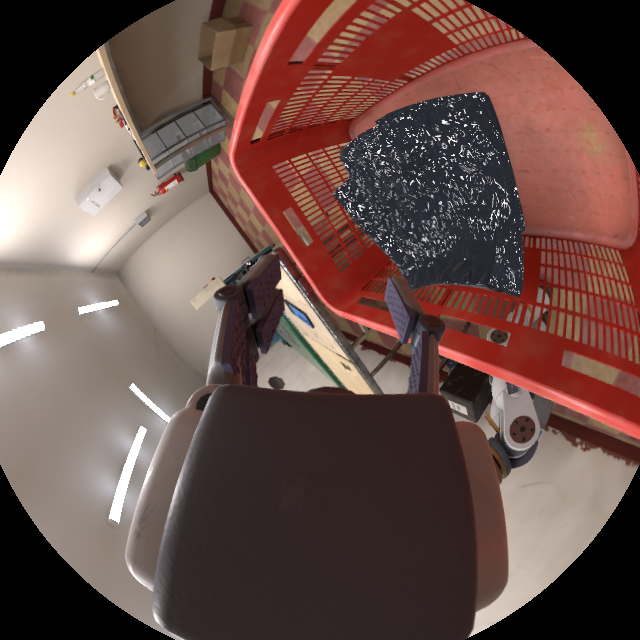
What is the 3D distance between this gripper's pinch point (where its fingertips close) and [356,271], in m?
0.387

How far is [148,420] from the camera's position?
165.2 cm

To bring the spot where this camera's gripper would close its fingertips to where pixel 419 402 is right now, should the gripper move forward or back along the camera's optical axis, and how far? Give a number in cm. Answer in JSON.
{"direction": "back", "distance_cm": 11.0}

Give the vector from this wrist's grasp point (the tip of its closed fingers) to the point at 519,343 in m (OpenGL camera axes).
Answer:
(0.221, -0.042, -0.034)

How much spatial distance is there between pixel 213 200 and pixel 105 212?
2403mm

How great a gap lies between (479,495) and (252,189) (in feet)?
1.567

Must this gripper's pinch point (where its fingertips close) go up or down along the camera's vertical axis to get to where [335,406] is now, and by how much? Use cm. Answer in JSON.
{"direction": "down", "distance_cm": 2.5}

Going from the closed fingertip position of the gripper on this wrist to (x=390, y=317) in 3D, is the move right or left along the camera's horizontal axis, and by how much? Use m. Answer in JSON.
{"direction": "right", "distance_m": 0.110}

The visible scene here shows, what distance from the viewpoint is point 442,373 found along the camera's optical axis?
168.0 cm

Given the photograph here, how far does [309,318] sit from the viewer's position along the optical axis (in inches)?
27.14

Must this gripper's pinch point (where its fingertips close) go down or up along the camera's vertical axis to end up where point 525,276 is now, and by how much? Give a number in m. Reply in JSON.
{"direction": "up", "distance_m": 0.050}

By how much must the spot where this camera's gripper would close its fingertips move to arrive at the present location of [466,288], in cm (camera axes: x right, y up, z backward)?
(22.1, 3.4, -14.3)

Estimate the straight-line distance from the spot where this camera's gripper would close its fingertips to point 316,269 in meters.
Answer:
0.343

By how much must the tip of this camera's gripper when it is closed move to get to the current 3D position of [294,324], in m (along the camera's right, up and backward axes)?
(-0.142, -0.039, -0.970)

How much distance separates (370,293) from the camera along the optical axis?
433 millimetres

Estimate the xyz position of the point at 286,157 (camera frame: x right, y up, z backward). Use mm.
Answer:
(-72, 350, -358)

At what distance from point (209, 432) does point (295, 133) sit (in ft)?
1.633

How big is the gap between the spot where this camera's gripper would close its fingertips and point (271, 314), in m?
0.040

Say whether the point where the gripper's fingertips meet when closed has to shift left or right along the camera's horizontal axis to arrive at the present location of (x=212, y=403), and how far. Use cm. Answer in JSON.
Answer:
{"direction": "left", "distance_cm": 2.2}

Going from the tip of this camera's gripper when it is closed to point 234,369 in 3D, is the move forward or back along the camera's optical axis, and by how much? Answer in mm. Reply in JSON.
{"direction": "back", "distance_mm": 70}
